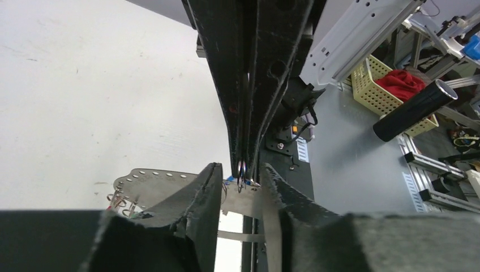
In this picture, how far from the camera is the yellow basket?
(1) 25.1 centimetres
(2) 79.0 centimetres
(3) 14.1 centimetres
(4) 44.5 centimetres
2
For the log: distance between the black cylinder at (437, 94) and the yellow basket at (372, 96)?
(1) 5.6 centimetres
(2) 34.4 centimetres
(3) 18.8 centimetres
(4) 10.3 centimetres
3
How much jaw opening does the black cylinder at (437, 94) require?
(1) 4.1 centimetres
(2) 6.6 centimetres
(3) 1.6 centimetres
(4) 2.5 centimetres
2
